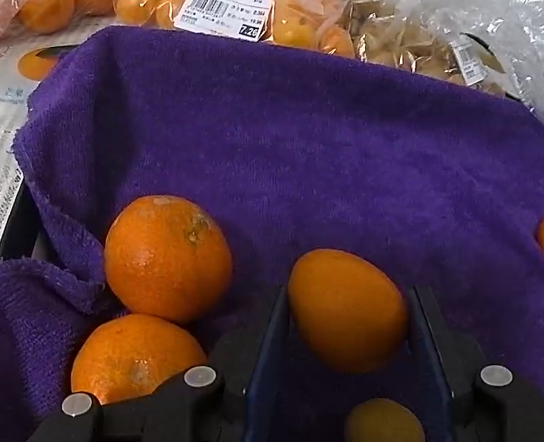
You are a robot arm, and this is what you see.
How far back from the lens is pixel x=252, y=66?

It's 201 millimeters away.

Please compute the straight-line distance between pixel x=341, y=311 and pixel x=45, y=200.

Roughly 97 millimeters in a straight line.

What depth does the camera see pixel x=298, y=227 at?

About 174 millimeters.

